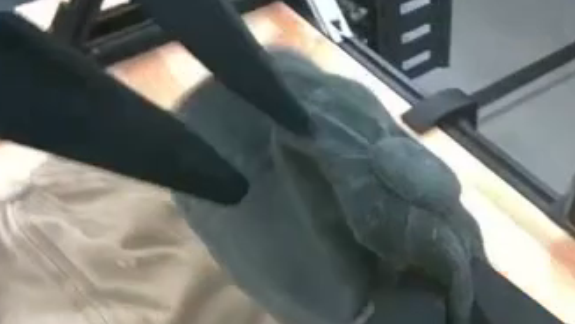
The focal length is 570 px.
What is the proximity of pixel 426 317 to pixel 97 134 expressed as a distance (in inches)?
2.24

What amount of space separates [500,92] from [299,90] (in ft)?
5.686

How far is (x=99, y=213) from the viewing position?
28.5cm

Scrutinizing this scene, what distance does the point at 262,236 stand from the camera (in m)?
0.115

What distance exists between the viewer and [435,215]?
0.098 meters

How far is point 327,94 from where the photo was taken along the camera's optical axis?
0.361ft

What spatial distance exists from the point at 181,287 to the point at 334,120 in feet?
0.563

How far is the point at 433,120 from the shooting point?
0.439 meters

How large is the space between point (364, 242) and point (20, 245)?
22.8 cm

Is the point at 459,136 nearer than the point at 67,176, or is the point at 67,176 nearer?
the point at 67,176

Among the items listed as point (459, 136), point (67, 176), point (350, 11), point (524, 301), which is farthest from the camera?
point (350, 11)

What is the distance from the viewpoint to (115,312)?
0.259m

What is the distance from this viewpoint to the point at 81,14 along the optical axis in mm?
558

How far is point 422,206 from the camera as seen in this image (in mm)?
98

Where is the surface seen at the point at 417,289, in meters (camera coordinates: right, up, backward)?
(0.020, -0.020, -0.086)

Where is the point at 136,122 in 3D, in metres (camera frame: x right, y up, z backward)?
(-0.024, 0.006, -0.099)

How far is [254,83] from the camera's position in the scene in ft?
0.318

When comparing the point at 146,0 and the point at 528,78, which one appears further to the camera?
the point at 528,78

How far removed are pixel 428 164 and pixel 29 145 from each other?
0.209 ft

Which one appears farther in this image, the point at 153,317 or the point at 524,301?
the point at 153,317

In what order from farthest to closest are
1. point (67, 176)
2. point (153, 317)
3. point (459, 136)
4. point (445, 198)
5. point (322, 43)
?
point (322, 43), point (459, 136), point (67, 176), point (153, 317), point (445, 198)

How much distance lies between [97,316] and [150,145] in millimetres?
187

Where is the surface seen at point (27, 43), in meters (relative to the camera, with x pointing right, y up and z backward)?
(-0.043, 0.020, -0.107)
